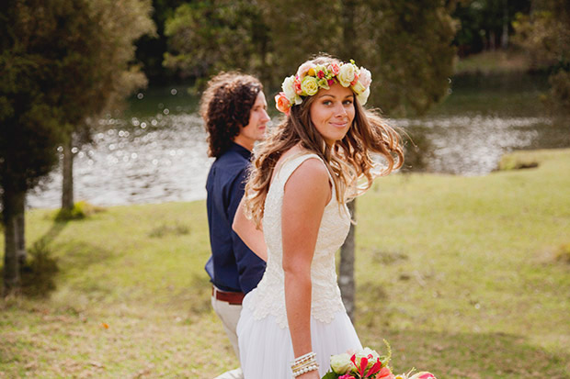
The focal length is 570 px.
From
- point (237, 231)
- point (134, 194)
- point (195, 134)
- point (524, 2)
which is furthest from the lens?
point (524, 2)

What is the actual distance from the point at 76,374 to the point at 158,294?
4.72 meters

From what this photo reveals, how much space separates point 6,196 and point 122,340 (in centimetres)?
374

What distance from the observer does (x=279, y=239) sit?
236 cm

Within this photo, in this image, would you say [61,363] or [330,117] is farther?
[61,363]

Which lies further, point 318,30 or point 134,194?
point 134,194

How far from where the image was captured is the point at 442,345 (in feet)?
23.3

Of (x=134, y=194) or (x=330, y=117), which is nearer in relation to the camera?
(x=330, y=117)

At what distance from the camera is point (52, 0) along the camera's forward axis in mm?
8000

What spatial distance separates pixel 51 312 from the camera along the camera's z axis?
7008 mm

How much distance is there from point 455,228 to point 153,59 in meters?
38.7

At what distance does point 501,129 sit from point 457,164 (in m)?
7.54

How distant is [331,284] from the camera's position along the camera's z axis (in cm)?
247

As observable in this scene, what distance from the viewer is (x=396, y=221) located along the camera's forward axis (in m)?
13.6

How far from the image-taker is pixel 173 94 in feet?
140

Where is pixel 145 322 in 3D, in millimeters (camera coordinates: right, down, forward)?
(-1776, 1700, 7262)

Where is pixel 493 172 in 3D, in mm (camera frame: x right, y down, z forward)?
(7285, -579, 19922)

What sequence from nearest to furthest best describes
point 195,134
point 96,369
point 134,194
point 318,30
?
point 96,369
point 318,30
point 134,194
point 195,134

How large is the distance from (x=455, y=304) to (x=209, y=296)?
4.04 m

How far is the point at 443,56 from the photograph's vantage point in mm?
7527

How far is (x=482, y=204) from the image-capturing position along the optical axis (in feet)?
47.6

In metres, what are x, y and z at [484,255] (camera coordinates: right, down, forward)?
(3.90, 1.30, 11.16)

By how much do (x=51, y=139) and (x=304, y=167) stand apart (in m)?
6.86
